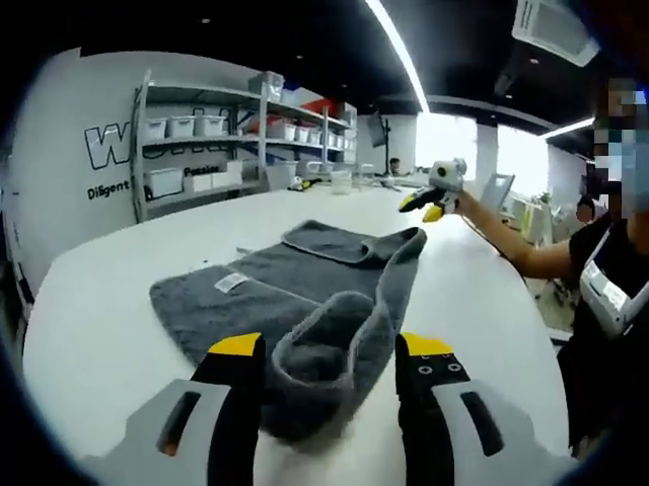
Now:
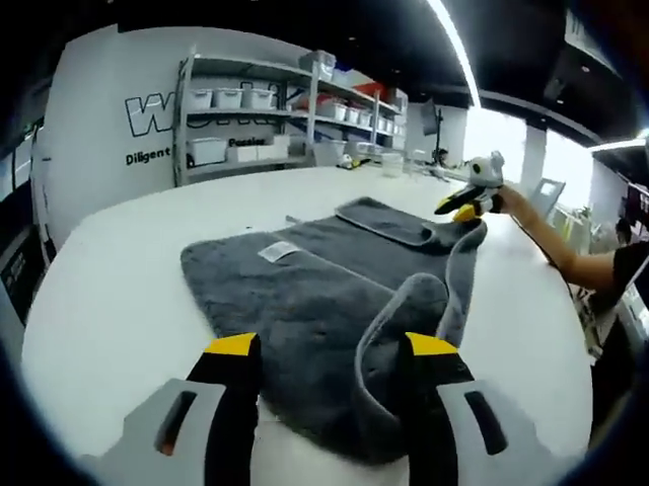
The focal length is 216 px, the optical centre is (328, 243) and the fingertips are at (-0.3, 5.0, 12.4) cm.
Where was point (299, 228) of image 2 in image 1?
[249, 258]
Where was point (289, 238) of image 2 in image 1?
[240, 269]
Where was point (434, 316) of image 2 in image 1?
[357, 322]
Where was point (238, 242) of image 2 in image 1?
[197, 276]
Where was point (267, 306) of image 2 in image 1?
[223, 331]
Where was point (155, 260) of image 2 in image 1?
[128, 298]
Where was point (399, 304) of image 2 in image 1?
[319, 317]
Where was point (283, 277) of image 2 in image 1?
[235, 305]
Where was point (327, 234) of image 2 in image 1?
[273, 261]
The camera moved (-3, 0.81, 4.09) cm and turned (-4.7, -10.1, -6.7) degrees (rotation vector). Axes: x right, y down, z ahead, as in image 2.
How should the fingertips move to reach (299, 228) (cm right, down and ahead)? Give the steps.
Match in image 1: (249, 258)
Lens distortion: small
Without the rotation = (249, 258) rotated by (4.7, 10.1, 6.7) degrees = (290, 233)
Parallax in x = 290 - 299 = -9 px, too small to triangulate
Depth by eye ≈ 36.1 cm
Right of the camera = (x - centre x) · depth / focal length = (299 - 328) · 36.1 / 216 = -4.8 cm
Down from the camera = (y - centre y) · depth / focal length = (228 - 243) · 36.1 / 216 = -2.5 cm
Offset = (right, down, depth) - fingertips = (-4.8, -2.5, 36.1) - (-0.3, 5.0, 12.4) = (-4.5, -7.5, 23.7) cm
Between the fingers? no
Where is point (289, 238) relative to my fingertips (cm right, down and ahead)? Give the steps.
Match in image 1: (240, 269)
Lens distortion: small
Without the rotation = (240, 269) rotated by (4.7, 10.1, 6.7) degrees = (281, 243)
Parallax in x = 281 - 289 = -8 px, too small to triangulate
Depth by eye ≈ 32.2 cm
Right of the camera ≈ -6.0 cm
Down from the camera ≈ -0.7 cm
Offset = (right, down, depth) - fingertips = (-6.0, -0.7, 32.2) - (-0.3, 5.0, 12.4) = (-5.7, -5.7, 19.8) cm
Between the fingers? no
